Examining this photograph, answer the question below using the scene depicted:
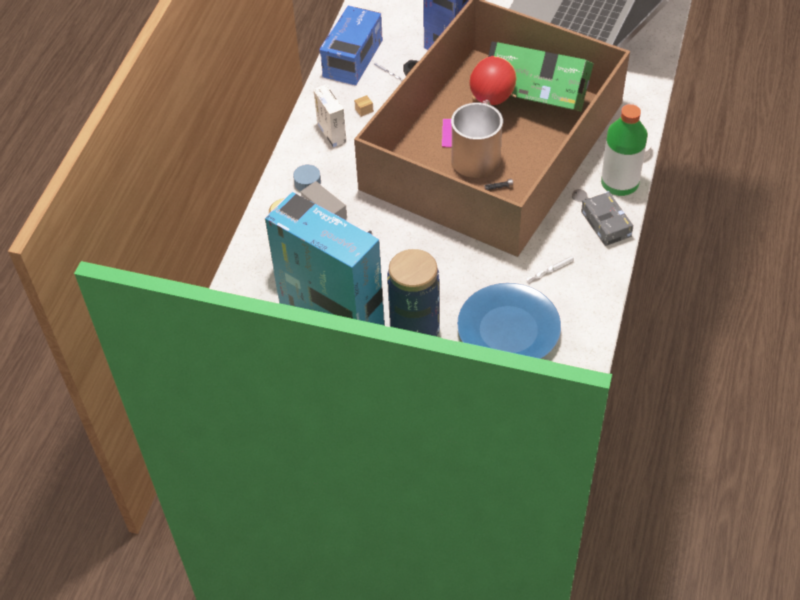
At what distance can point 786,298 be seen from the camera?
2883 millimetres

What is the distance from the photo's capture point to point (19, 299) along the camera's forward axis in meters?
2.945

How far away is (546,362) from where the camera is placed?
56.68 inches

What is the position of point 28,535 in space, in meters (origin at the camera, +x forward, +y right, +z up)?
(2.572, -0.758, -0.480)

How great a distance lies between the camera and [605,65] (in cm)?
216.5

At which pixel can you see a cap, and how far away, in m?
(306,176), 2.102 m

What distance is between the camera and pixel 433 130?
2.184 metres

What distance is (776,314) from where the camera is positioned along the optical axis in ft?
9.373

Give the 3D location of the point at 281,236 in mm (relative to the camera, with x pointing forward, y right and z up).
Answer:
(1775, -167, 89)

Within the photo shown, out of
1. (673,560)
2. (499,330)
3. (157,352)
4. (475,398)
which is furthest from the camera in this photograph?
(673,560)

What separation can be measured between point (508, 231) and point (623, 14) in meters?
0.610

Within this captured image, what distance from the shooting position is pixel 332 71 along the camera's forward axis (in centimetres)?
225.5

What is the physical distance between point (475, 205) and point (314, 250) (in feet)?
1.110

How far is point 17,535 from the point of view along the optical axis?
2.573m

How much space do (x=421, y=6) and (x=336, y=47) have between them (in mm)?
249

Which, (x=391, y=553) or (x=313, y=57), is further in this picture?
(x=313, y=57)

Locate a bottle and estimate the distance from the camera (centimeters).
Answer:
[624, 153], 200.5 centimeters

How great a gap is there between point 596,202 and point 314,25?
1680 millimetres

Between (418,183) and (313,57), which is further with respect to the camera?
(313,57)
